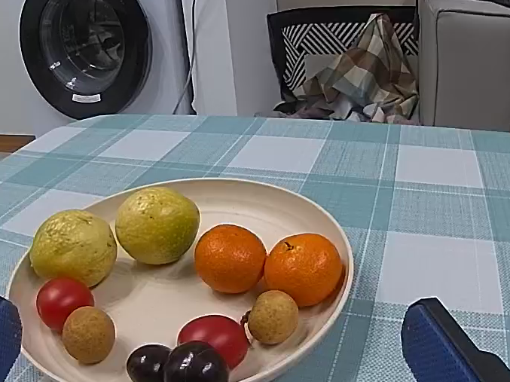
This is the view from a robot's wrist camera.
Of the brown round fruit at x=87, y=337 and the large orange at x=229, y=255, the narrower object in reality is the brown round fruit.
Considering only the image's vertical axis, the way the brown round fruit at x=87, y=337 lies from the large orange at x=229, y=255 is down.
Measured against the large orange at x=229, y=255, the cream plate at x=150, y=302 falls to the left in the image.
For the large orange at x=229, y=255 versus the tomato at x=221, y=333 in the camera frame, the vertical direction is up.
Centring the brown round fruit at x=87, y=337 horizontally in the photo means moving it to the right.
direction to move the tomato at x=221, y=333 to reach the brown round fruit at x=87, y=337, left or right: left
